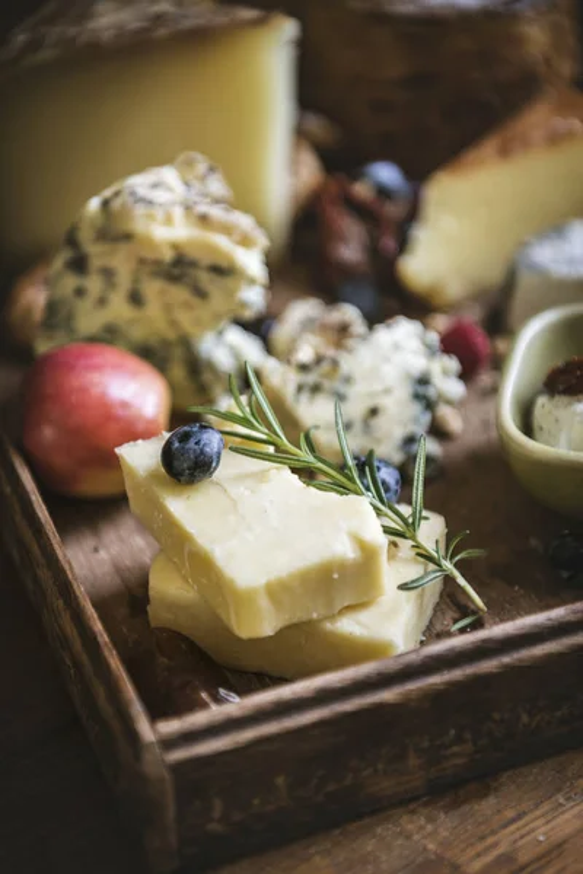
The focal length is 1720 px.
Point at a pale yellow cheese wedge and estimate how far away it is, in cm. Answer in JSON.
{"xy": [306, 638], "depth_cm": 43.2}
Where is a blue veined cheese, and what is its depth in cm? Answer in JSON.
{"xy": [158, 270], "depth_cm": 53.5}
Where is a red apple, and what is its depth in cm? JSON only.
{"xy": [89, 415], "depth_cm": 50.0}
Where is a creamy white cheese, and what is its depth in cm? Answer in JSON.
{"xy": [365, 386], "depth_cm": 51.9}
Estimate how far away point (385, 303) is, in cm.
61.9
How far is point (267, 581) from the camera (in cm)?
41.7
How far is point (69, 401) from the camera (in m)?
0.501
